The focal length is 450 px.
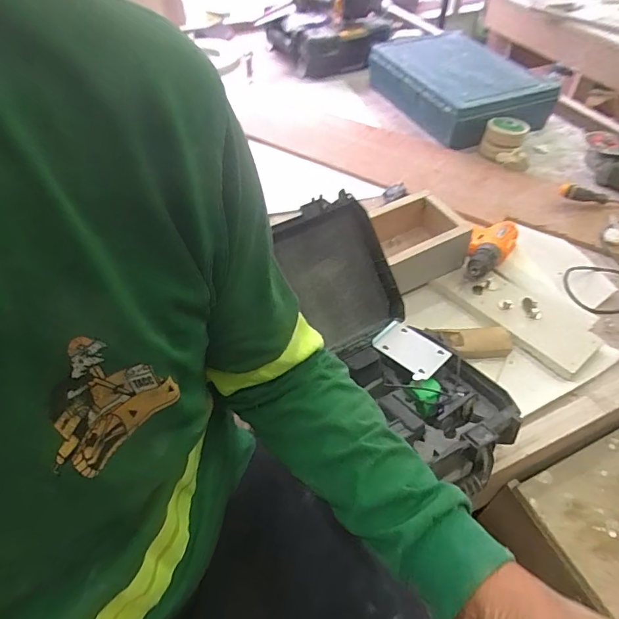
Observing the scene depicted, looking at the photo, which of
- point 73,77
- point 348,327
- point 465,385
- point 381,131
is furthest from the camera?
point 381,131

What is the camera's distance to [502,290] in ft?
2.65

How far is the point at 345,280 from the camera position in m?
0.71

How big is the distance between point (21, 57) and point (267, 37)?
1669mm

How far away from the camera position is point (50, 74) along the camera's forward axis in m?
0.17

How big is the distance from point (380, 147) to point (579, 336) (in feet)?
2.14

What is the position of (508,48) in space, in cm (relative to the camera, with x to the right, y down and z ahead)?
(64.2, -83.8, 144.6)

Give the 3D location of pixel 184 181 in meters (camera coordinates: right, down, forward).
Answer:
(-0.056, -0.057, 0.201)

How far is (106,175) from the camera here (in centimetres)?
18.2

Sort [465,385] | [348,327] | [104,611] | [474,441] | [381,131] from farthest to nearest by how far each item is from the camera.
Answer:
[381,131], [348,327], [465,385], [474,441], [104,611]

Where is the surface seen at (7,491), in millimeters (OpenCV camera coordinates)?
(-132, 80, 197)

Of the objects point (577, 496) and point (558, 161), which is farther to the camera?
point (558, 161)

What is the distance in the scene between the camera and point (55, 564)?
0.24 m

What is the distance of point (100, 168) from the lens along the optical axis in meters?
0.18

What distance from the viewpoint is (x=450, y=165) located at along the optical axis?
1.06 meters

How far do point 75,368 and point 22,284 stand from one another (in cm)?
4.8

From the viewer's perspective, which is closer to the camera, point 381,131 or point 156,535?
point 156,535

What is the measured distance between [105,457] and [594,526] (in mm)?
663

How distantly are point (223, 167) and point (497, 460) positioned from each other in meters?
0.55

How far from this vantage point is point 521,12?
1.33m

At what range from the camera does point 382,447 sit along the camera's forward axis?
348 mm

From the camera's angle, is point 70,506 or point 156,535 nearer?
point 70,506

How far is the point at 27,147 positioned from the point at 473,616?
13.32 inches
